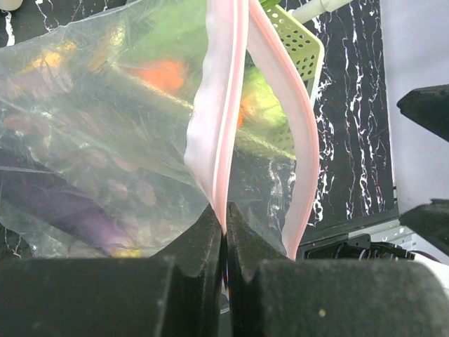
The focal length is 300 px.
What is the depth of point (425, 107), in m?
0.16
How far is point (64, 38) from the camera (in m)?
0.36
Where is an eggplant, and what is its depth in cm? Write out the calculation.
Location: (19, 180)
Edges: (47, 222), (68, 182)
Apparent span = √((68 − 47)² + (222 − 182)²) = 45 px
True span ≈ 5.4 cm
Distance = focal length × true span / apparent span = 300 × 5.4 / 45 = 36.0 cm
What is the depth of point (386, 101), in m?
0.75
